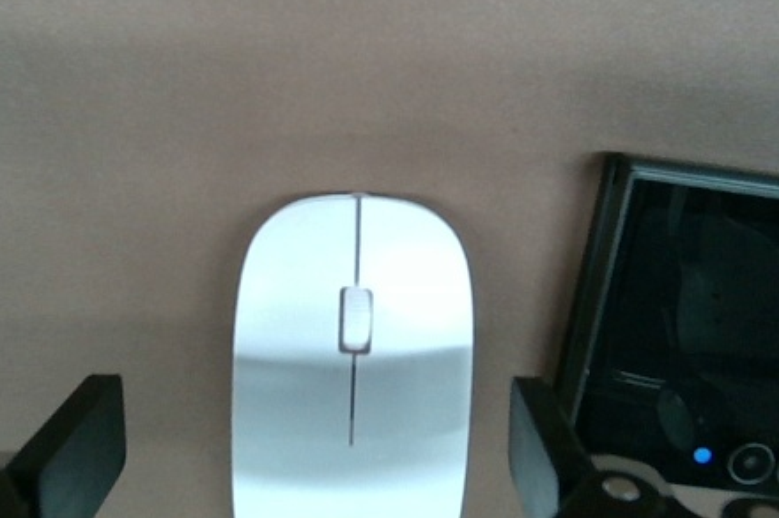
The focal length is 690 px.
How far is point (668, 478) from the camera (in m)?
0.178
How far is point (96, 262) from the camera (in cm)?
17.6
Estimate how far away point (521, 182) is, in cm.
17.3
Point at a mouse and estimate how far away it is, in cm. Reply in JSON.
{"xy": [351, 333], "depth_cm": 15.6}
